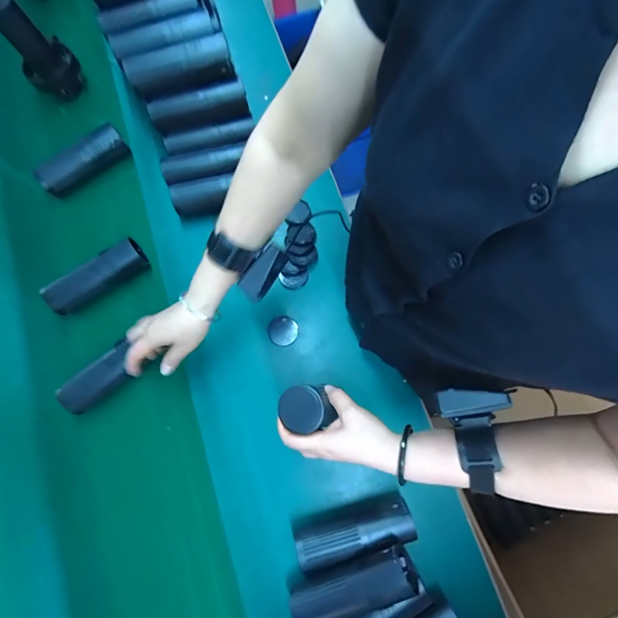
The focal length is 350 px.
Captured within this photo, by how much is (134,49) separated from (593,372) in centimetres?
71.6

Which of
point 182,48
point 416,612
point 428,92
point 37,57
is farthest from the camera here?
point 37,57

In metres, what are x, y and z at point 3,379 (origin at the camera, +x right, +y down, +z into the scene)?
(-1.290, 0.298, 1.470)

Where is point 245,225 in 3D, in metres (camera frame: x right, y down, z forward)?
(-0.072, -0.096, 0.395)

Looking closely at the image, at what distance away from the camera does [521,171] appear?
17.9 centimetres

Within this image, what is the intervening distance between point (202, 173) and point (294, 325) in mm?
308

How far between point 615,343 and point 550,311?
3.1 centimetres

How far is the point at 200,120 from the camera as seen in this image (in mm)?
604

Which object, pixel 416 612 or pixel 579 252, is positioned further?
pixel 416 612

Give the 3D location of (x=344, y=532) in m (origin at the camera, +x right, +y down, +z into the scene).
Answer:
(0.048, 0.307, 0.476)

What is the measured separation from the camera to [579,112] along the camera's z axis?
6.03 inches

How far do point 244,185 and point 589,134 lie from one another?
31.3 centimetres

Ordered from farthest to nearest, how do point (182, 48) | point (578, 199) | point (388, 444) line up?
1. point (182, 48)
2. point (388, 444)
3. point (578, 199)

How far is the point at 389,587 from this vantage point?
422mm

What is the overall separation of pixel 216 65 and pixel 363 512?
2.366ft

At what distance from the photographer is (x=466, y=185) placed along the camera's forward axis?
7.89 inches

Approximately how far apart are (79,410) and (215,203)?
40.2cm

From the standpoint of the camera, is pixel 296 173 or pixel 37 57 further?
pixel 37 57

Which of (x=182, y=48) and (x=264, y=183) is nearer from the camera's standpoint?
(x=264, y=183)

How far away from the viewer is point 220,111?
606 mm

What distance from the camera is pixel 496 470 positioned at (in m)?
0.317

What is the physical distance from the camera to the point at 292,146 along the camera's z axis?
360 mm

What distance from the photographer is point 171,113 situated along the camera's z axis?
580 millimetres
